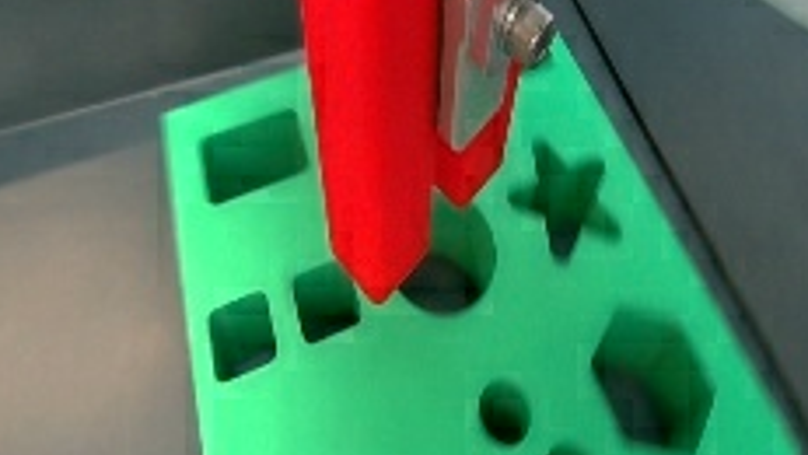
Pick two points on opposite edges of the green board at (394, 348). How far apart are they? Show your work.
Physical size ≈ 23.6 cm
Edges: (193, 373), (717, 309)
Apparent size = √((717 − 193)² + (373 − 309)²) = 528 px
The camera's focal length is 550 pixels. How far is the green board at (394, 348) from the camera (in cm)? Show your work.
Distance from the camera = focal length × physical size / apparent size = 550 × 23.6 / 528 = 24.6 cm
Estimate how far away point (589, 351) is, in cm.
24.0
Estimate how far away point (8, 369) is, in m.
0.280
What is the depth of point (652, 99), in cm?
35.6
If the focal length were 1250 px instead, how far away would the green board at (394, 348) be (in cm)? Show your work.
Distance from the camera = focal length × physical size / apparent size = 1250 × 23.6 / 528 = 55.9 cm
